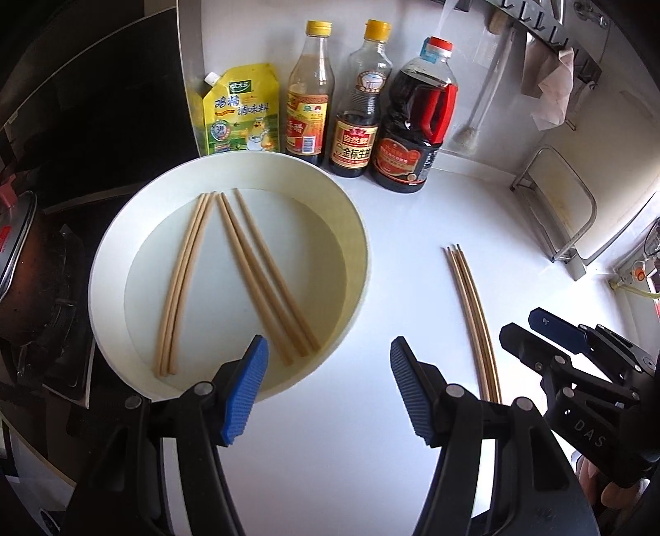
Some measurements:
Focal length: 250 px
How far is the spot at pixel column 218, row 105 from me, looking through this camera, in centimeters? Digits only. 30.2
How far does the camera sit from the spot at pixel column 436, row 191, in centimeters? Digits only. 40.8
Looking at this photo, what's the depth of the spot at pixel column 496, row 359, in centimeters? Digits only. 26.0
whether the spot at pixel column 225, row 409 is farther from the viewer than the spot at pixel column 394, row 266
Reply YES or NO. NO.
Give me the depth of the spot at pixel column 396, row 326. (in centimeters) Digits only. 27.0
